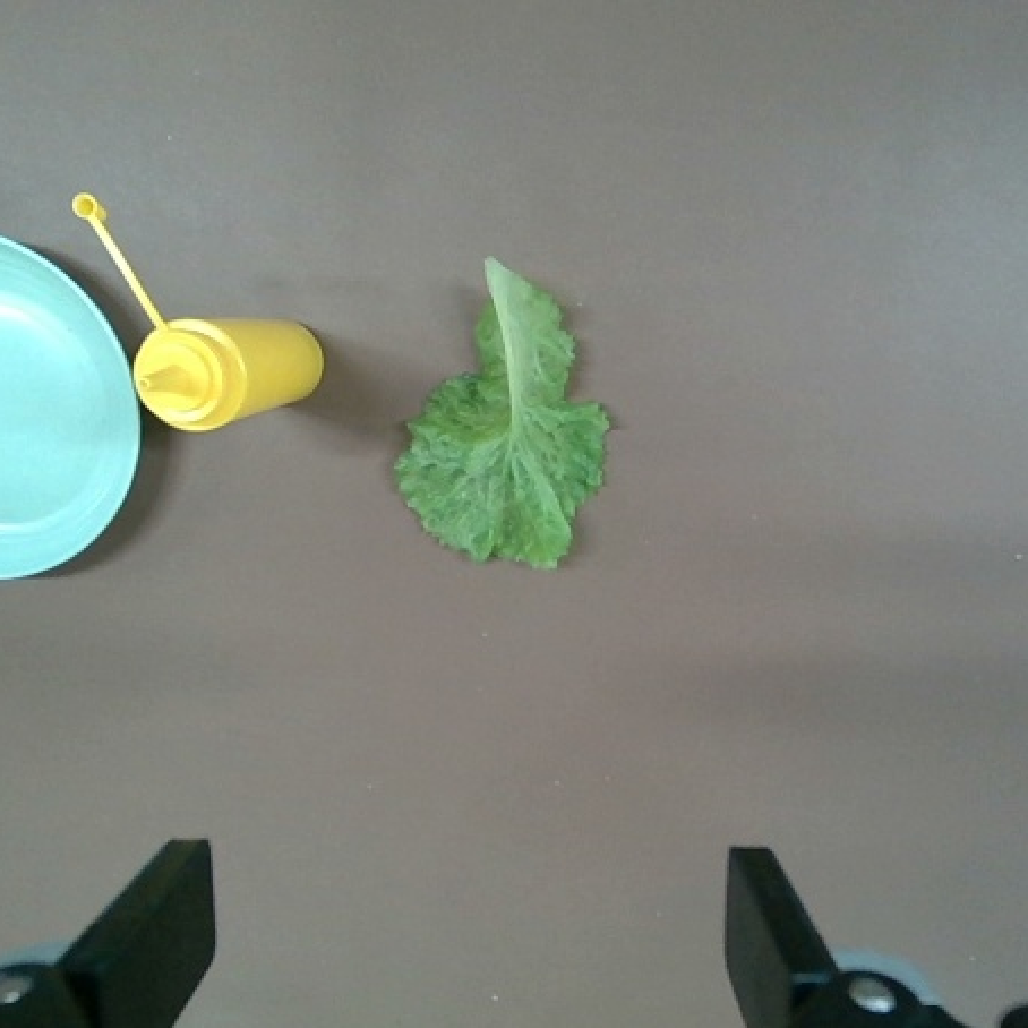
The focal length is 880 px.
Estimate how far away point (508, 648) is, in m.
0.544
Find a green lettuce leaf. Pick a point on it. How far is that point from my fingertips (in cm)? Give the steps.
Where the fingertips would meet: at (478, 866), depth ≈ 16.4 cm
Green lettuce leaf: at (501, 463), depth ≈ 50.0 cm
Ahead = object depth - fingertip depth = 50.0 - 16.4 = 33.6 cm
Right of the fingertips ≈ -0.9 cm
Down from the fingertips ≈ -10.8 cm
Total distance = √(ahead² + right² + down²) = √(33.6² + (-0.9)² + (-10.8)²) = 35.3 cm
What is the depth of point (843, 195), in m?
0.477
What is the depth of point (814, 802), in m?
0.565
